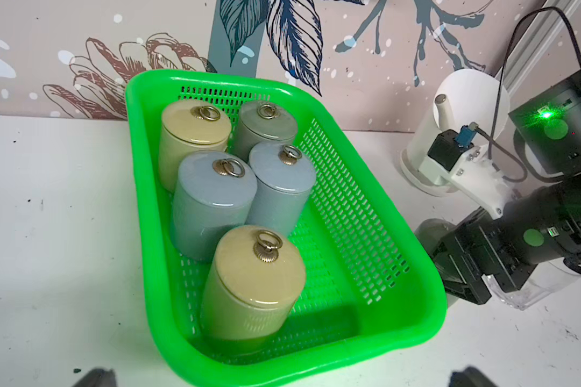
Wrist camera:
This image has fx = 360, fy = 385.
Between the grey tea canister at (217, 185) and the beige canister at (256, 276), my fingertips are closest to the beige canister.
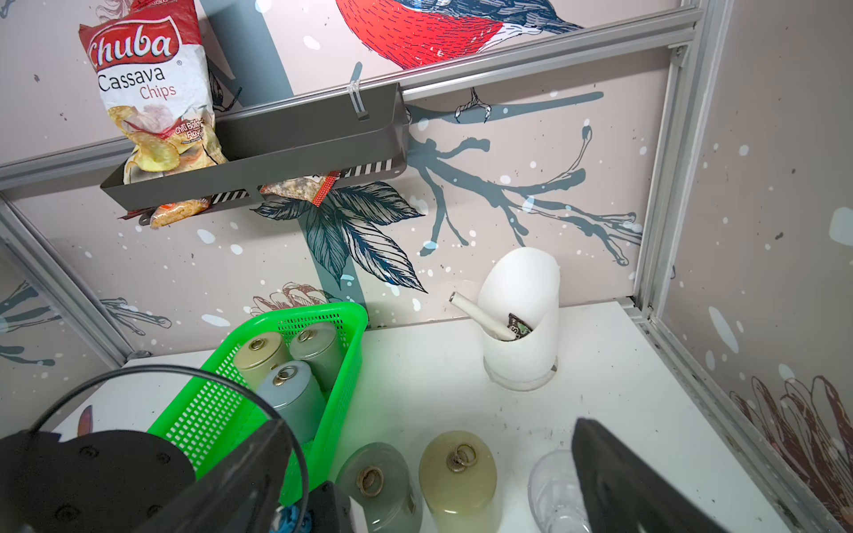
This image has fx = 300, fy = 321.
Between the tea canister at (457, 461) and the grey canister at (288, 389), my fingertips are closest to the tea canister.
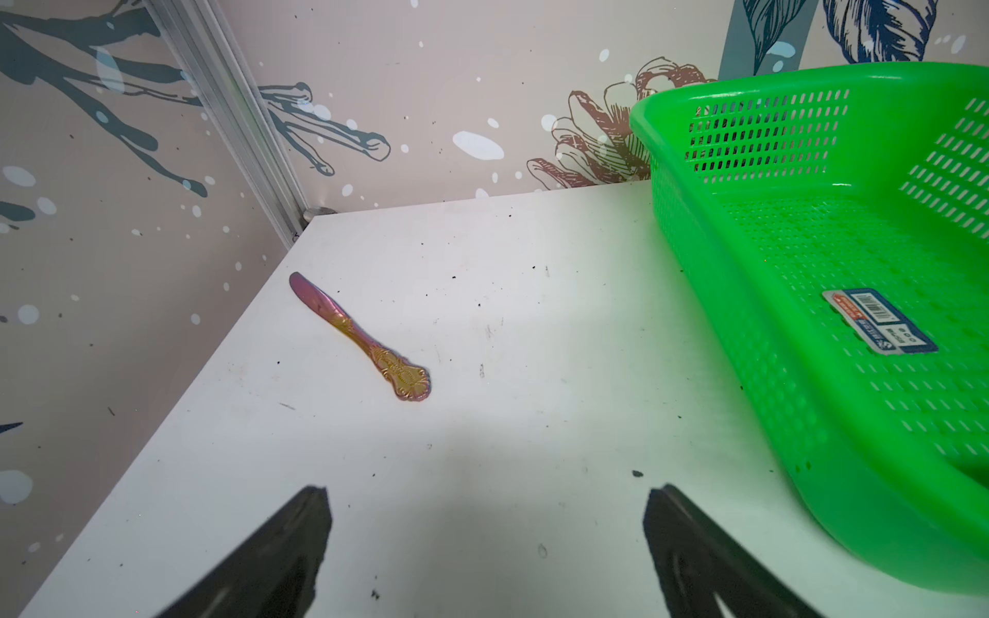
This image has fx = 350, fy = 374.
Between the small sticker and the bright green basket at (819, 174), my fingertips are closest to the small sticker.
